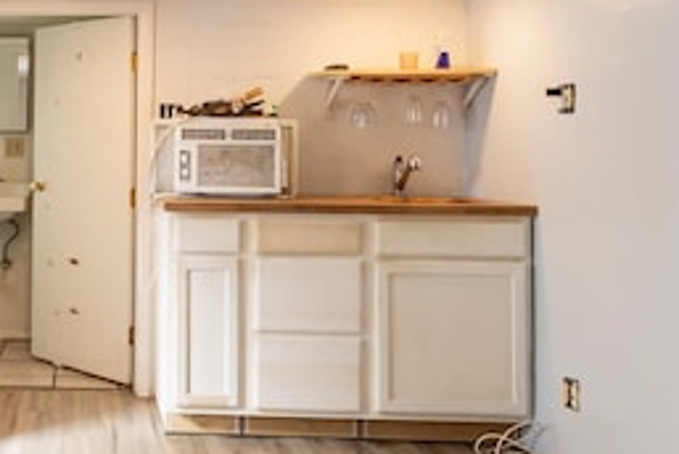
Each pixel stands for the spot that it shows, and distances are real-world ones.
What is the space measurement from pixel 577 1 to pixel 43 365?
10.1 ft

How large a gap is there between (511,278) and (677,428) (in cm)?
87

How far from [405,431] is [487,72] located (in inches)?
64.0

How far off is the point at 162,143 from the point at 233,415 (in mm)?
1260

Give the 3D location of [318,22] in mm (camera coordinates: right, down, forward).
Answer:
(-135, -989, 3662)

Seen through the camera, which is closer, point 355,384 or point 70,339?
point 355,384

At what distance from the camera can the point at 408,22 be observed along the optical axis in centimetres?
376

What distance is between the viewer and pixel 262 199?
3.14 metres

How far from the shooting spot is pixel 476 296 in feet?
10.6

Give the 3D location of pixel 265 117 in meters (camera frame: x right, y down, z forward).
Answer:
(-0.34, -0.48, 3.23)

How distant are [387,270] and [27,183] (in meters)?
2.44

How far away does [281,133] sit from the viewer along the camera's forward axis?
3210mm

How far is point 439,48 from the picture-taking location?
3.80 m

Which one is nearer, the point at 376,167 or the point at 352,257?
the point at 352,257

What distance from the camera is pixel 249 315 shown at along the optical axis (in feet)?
10.0

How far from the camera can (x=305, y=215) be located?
3083mm

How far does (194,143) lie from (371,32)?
113 centimetres

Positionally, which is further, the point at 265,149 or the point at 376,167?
the point at 376,167

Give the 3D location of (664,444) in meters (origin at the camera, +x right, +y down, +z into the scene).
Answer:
(0.95, 0.68, 2.61)

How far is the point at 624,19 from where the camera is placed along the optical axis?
9.25 ft

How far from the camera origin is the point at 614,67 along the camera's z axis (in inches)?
113
